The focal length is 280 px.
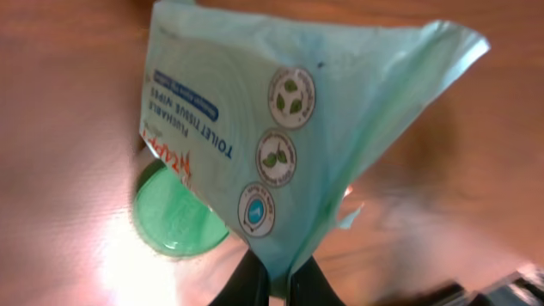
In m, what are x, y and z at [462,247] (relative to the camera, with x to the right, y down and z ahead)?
(0.341, 0.168, 0.492)

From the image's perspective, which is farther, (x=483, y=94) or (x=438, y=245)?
(x=438, y=245)

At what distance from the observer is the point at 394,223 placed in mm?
395

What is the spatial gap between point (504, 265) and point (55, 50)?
32.28 inches

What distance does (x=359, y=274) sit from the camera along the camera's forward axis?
392mm

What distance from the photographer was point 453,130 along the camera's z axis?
0.393 meters

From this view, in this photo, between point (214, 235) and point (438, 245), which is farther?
point (438, 245)

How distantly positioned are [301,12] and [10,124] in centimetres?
24.5

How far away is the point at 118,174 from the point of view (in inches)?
9.05

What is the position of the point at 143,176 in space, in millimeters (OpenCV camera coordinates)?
(-109, 20, 238)

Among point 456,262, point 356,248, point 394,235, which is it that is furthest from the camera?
point 456,262

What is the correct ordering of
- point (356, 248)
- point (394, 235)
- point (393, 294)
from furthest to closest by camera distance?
1. point (393, 294)
2. point (394, 235)
3. point (356, 248)

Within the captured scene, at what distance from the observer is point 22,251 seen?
21.6 centimetres

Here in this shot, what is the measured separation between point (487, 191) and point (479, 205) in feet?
0.093

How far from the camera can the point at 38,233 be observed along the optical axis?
0.712 feet

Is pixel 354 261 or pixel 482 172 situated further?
pixel 482 172

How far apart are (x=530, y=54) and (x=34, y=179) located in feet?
2.096

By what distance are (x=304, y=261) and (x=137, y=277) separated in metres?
0.246

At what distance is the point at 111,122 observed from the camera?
0.218 m

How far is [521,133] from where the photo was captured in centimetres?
47.5

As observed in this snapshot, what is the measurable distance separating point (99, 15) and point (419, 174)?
403 mm

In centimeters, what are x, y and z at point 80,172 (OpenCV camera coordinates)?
(-15.1, 1.5, 21.8)

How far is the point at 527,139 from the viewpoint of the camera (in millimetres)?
488
